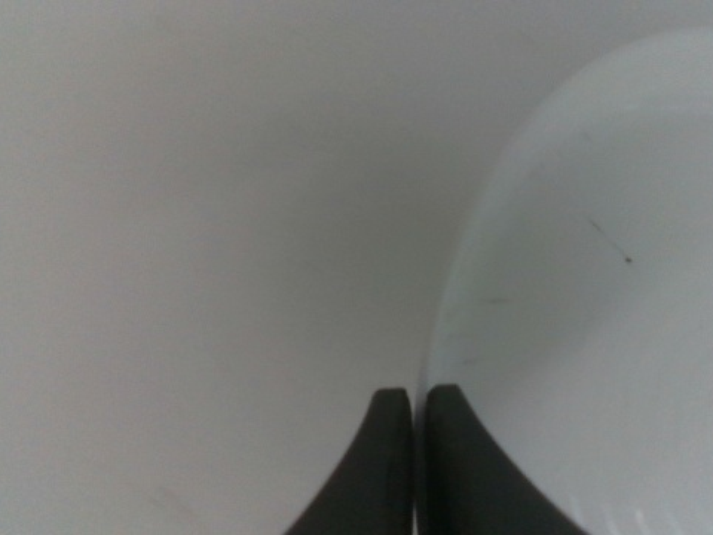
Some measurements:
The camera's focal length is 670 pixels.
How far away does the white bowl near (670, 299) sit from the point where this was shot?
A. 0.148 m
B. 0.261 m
A
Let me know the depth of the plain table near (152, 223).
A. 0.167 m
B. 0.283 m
B
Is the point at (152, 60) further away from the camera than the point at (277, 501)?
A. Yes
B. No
A
